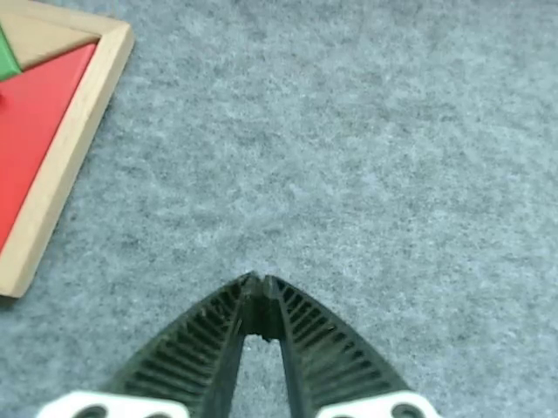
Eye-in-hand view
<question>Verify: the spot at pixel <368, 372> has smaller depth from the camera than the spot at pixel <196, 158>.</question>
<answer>yep</answer>
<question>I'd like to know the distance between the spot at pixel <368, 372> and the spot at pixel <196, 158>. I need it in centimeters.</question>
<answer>11.1 cm</answer>
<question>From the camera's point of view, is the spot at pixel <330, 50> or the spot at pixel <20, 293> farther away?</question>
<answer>the spot at pixel <330, 50></answer>
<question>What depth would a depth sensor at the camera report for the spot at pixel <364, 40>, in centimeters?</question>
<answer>18.5 cm</answer>
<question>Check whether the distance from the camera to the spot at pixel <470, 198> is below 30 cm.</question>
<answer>yep</answer>
